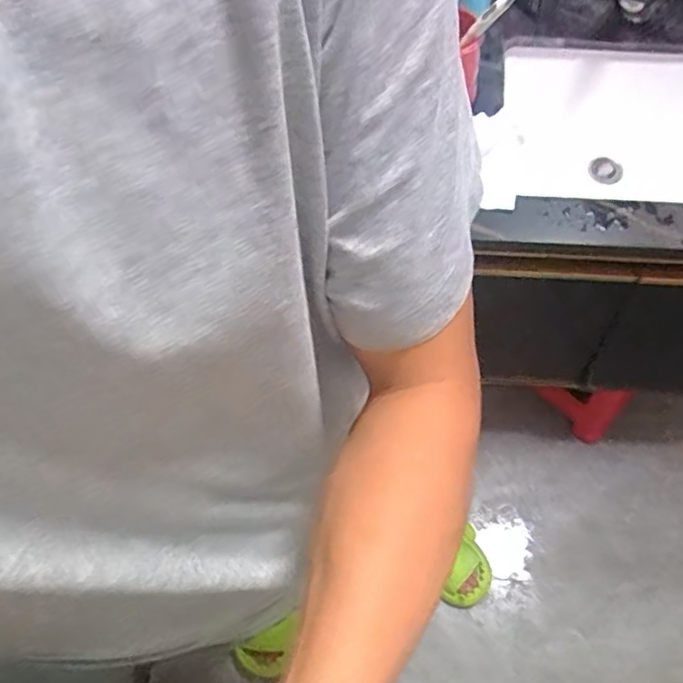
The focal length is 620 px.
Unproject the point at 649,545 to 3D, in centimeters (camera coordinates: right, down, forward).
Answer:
(71.0, 47.2, 128.1)

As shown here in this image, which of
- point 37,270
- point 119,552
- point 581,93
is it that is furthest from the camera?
point 581,93

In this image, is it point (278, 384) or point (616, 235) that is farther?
point (616, 235)

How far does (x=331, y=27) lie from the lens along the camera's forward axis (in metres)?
0.216

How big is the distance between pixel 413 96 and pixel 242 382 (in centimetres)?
13.3

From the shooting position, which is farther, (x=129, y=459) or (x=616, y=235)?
(x=616, y=235)

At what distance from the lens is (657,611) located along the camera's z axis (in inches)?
47.62

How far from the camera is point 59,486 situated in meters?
0.280

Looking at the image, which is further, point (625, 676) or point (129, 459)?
point (625, 676)

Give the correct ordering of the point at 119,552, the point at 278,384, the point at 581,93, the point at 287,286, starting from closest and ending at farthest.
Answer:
1. the point at 287,286
2. the point at 278,384
3. the point at 119,552
4. the point at 581,93

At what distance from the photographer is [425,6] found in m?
0.231

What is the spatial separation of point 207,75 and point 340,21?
4.8cm

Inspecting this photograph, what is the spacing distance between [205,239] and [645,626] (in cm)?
137.8

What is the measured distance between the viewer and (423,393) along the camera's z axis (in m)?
0.305

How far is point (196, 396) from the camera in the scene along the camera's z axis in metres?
0.271

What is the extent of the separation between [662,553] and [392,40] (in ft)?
4.541

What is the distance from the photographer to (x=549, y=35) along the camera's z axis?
0.937 meters

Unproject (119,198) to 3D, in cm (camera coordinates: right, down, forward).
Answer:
(-6.4, -4.0, 20.5)

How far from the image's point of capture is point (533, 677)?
121.0 centimetres

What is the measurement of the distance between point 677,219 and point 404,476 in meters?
0.644

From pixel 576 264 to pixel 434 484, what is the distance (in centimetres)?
60.2

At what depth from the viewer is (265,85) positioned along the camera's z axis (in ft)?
0.674

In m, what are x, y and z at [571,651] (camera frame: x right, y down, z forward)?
(0.499, 0.680, 1.212)
